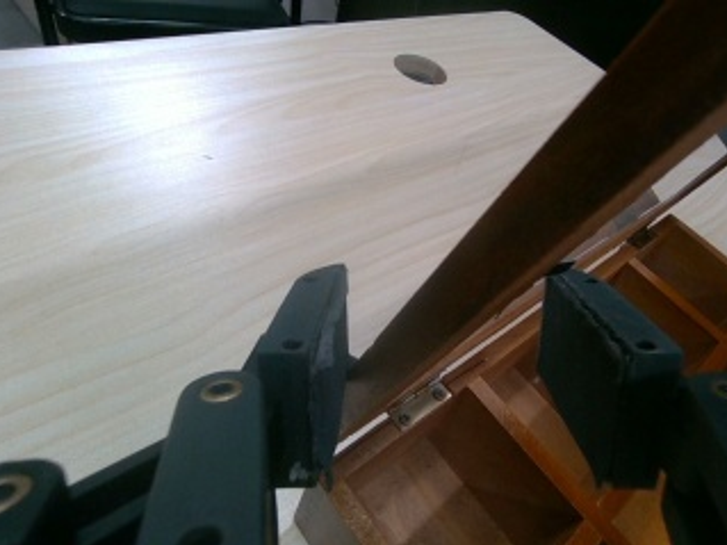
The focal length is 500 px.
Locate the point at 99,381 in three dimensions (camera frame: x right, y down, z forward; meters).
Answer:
(-0.103, 0.043, 0.199)

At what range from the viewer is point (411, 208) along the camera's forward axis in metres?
0.31

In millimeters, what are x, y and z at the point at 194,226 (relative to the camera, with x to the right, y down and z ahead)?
(-86, -24, 260)

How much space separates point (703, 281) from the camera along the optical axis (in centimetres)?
26.5

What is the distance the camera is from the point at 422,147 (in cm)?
35.6

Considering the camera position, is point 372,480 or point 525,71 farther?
point 525,71

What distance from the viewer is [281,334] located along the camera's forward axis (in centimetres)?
7.7

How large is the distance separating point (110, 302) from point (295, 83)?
0.22 meters

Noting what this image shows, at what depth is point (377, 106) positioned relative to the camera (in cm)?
37.5

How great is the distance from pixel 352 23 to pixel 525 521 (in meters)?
0.43

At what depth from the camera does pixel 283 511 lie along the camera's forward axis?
18.3 cm

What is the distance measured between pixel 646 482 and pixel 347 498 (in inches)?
3.71

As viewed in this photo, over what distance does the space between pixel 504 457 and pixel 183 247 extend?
17.7 cm

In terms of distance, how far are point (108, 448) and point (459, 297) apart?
0.548 feet

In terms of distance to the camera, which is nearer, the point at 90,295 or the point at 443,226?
the point at 90,295

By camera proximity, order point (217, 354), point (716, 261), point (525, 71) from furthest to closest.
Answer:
point (525, 71) → point (716, 261) → point (217, 354)

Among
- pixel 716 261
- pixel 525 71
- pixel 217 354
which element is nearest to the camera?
pixel 217 354

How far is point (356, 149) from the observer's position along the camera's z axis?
0.33 meters

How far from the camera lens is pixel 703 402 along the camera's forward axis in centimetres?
5.9

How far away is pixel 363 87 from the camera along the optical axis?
0.39 metres

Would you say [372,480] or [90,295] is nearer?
[372,480]

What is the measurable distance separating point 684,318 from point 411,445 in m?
0.15

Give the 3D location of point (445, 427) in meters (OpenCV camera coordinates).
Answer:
(0.033, 0.062, 0.196)
